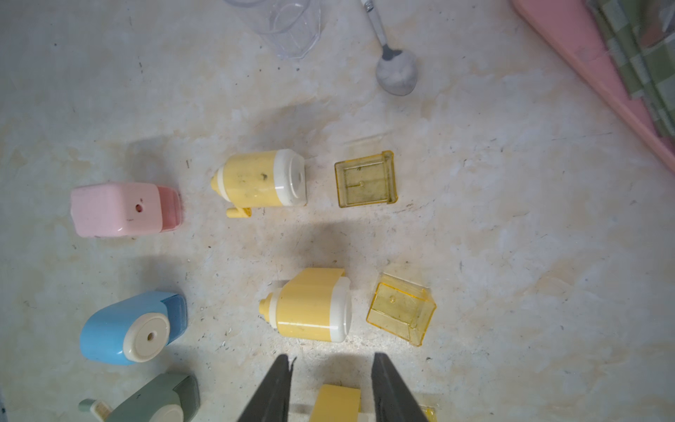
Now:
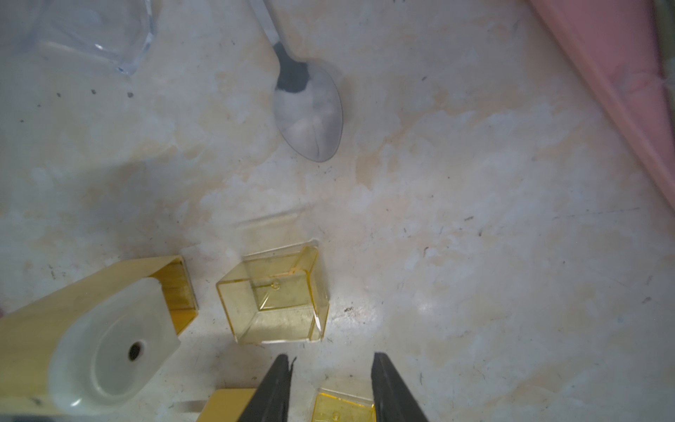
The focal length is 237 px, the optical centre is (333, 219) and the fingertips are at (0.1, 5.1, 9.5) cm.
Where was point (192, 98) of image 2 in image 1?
[331, 70]
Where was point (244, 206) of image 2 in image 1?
[349, 132]
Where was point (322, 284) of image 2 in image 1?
[393, 185]
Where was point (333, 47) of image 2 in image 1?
[413, 42]
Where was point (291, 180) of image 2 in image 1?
[380, 116]
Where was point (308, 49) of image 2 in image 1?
[398, 44]
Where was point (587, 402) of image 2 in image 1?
[601, 296]
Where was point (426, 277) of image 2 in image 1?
[465, 182]
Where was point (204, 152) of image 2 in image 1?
[331, 100]
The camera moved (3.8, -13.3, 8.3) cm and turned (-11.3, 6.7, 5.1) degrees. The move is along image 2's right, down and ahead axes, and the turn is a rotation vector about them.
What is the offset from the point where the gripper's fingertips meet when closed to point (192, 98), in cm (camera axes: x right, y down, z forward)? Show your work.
Same point in image 1: (331, 70)
Lens distortion: small, but non-square pixels can throw off triangulation
Depth by eye: about 14.2 cm
Right of the camera: about -8.4 cm
Down from the camera: about -6.8 cm
From the fingertips = (right, down, depth) - fingertips = (-8.4, -6.8, 14.2) - (0.1, 5.1, 9.5) = (-8.5, -11.9, 4.7) cm
Between the fingers? no
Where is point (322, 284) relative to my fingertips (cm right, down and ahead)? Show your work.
Same point in image 1: (393, 185)
Lens distortion: small
Without the rotation = (393, 185) rotated by (11.3, -6.7, -5.1) degrees = (361, 132)
Disparity in y = 132 - 284 = -152 px
Pixels from centre = 132 - 219 = -87 px
Depth = (focal length * move down - pixels from centre * move ahead) / disparity = (237 * (-13.3) - (-87) * 8.3) / (-152) = (-3152.1 - (-722.1)) / (-152) = -2430 / (-152) = 16.0 cm
Right of the camera: about -0.7 cm
Down from the camera: about 4.1 cm
From the fingertips = (right, down, depth) - fingertips = (-0.7, 4.1, 16.0) - (0.1, 5.1, 9.5) = (-0.8, -1.0, 6.5) cm
Between the fingers? no
